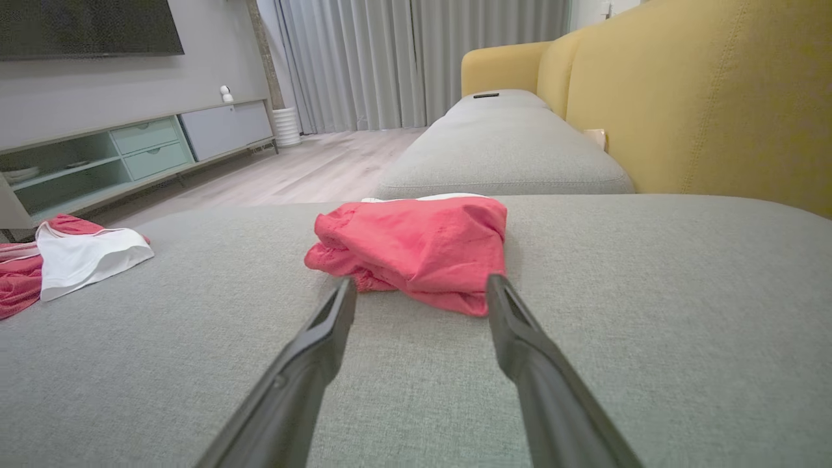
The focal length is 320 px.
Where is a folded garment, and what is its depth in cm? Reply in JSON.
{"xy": [416, 249], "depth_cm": 24.0}
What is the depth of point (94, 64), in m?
1.89
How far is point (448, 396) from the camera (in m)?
0.19
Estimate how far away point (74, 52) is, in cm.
168.9
